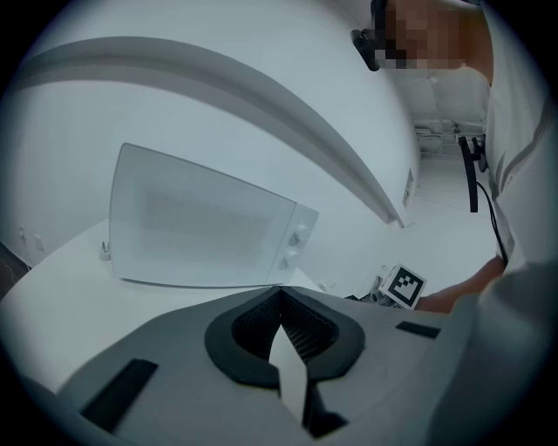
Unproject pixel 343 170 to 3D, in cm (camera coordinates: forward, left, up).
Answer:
(93.7, -50.3, 41.0)

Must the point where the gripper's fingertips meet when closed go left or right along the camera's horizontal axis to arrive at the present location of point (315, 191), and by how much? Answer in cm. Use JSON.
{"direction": "right", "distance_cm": 22.9}

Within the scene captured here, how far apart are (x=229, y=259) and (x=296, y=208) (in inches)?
7.76

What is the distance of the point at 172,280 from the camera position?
0.209 meters

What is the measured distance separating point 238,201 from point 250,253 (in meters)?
0.124

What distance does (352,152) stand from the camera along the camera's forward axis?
0.737 meters

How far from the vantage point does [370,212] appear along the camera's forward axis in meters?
1.327

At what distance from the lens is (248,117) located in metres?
0.540

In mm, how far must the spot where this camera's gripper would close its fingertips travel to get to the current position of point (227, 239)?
184

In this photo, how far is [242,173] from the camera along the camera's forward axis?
61.5 cm

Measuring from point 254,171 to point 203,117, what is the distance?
357 mm

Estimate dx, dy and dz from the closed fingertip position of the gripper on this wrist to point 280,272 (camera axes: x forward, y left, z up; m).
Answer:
(0.254, 0.007, -0.091)

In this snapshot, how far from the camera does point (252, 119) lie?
21.76 inches

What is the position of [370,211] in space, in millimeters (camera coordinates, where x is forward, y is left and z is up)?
(1305, -1009, 124)

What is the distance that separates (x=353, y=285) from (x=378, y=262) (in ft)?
2.186

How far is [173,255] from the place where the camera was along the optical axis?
203 mm

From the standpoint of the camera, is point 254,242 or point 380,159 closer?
point 254,242

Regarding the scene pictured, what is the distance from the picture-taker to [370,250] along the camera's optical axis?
5.306ft

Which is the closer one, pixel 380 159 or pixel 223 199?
pixel 223 199

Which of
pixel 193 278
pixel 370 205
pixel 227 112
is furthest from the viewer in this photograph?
pixel 370 205

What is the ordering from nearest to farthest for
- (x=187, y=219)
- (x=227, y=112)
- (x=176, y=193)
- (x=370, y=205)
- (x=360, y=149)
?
(x=176, y=193) < (x=187, y=219) < (x=227, y=112) < (x=360, y=149) < (x=370, y=205)

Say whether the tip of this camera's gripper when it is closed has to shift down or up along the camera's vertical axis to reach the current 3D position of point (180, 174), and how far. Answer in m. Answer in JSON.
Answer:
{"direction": "up", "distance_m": 0.130}

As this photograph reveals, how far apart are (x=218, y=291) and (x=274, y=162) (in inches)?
25.17

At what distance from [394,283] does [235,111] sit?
0.829m

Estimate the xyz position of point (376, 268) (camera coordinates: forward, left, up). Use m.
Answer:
(1.904, -1.657, -0.804)

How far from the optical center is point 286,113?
607 millimetres

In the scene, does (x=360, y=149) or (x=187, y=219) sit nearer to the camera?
(x=187, y=219)
